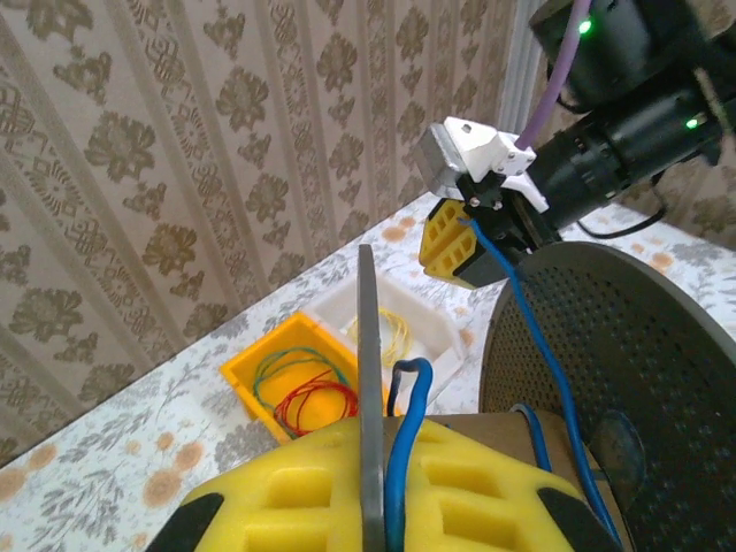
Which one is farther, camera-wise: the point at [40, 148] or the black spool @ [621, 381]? I'd go with the point at [40, 148].
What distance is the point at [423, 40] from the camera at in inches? Around 25.9 in.
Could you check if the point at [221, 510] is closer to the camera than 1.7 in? No
